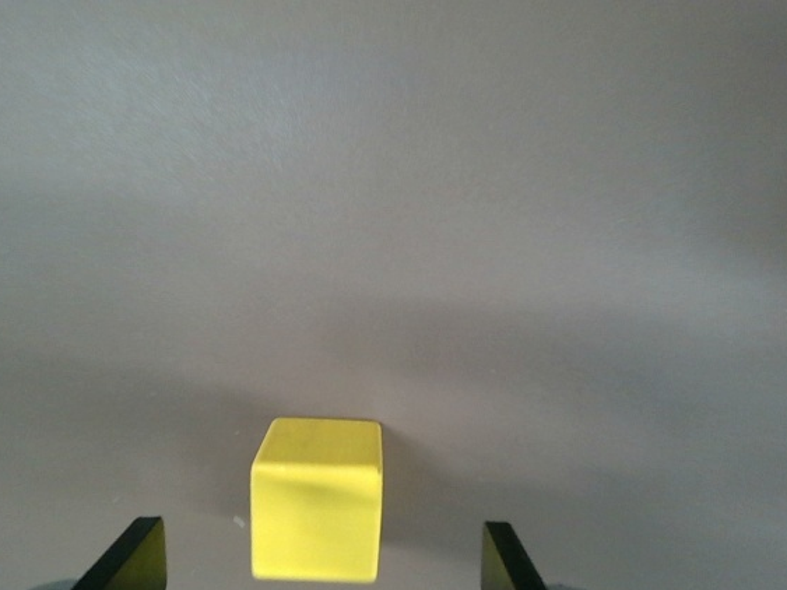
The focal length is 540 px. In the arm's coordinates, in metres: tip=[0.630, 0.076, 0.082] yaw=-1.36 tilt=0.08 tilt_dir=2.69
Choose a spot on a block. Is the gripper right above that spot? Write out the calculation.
Block: pixel (315, 467)
Spot straight below the gripper: (340, 475)
Error right in the image ≈ -0.010 m
Error up in the image ≈ 0.003 m
Image right, in the arm's axes = (cos(yaw), sin(yaw)) = (cos(-1.36), sin(-1.36)) = (0.209, -0.978)
Image up, in the arm's axes = (-sin(yaw), cos(yaw)) = (0.978, 0.209)
Move = error right × image right + error up × image up = -0.010 × (0.209, -0.978) + 0.003 × (0.978, 0.209) = (0.001, 0.010) m
Goal = tip + move = (0.630, 0.076) + (0.001, 0.010) = (0.631, 0.086) m
Distance to move = √(0.001² + 0.010²) = 0.010 m
Lined up (within 0.02 m)? 0.010 < 0.02, so yes
